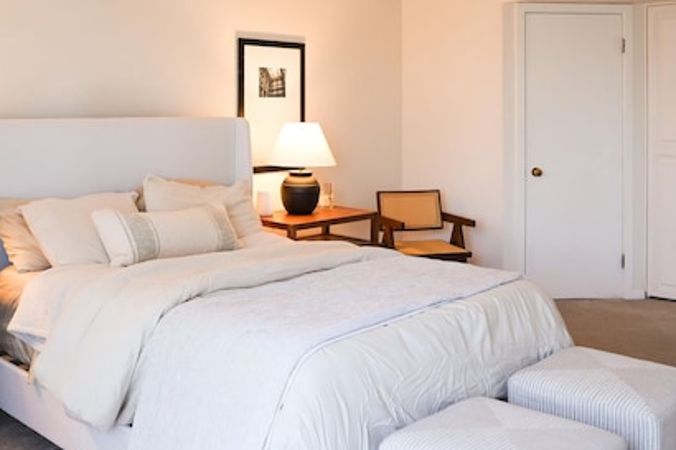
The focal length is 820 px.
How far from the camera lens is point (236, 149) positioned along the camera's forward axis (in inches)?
186

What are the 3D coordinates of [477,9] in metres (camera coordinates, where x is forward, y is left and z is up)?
(5.76, -0.98, 1.52)

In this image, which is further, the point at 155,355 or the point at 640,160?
the point at 640,160

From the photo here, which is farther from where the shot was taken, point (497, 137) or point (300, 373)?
point (497, 137)

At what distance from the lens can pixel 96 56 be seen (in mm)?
4167

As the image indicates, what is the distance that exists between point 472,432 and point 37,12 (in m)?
2.94

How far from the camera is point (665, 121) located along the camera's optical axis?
226 inches

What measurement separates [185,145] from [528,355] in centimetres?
226

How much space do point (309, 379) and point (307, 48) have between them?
351 cm

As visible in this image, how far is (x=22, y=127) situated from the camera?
3700mm

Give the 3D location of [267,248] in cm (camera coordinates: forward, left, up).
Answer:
(374, 32, -10)

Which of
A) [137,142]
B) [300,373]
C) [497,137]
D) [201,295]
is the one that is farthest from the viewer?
[497,137]

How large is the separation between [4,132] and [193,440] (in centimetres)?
195

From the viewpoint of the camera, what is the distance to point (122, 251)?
134 inches

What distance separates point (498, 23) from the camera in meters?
5.67

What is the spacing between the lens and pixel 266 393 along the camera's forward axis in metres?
2.26

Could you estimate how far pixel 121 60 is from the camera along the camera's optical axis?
4285 mm

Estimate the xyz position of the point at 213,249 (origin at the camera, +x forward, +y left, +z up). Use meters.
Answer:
(3.68, 0.56, -0.11)

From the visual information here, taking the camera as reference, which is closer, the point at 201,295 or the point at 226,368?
the point at 226,368

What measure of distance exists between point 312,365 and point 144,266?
1.15 m

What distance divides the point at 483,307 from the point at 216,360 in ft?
3.26

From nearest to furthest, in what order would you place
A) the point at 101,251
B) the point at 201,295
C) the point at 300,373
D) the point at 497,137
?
the point at 300,373
the point at 201,295
the point at 101,251
the point at 497,137

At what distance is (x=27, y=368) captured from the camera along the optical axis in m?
3.27
